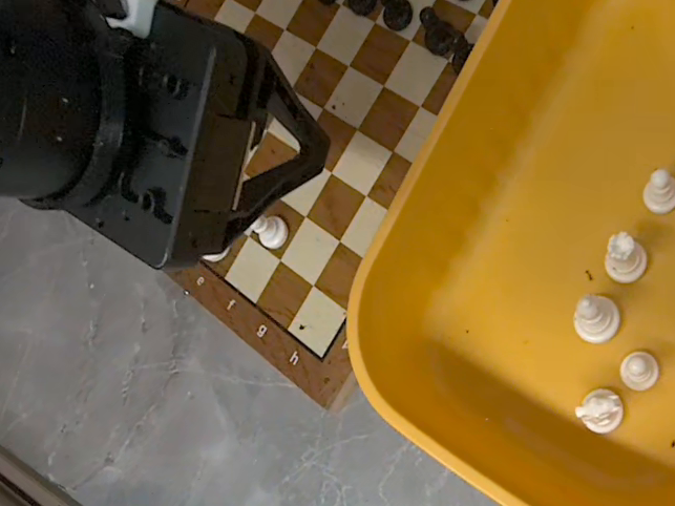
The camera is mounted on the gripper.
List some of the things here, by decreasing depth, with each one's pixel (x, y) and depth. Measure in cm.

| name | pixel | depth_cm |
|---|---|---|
| white chess piece | [626, 259] | 30.9 |
| white chess piece | [597, 319] | 30.8 |
| white chess piece | [602, 410] | 30.0 |

